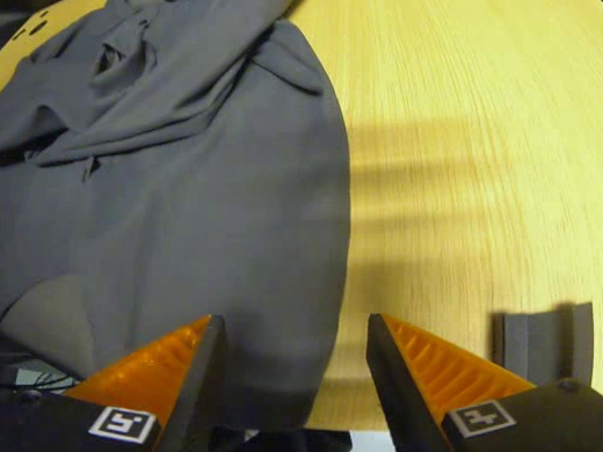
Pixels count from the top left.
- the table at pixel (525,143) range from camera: 206 millimetres
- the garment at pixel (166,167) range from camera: 260 millimetres
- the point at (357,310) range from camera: 194 millimetres
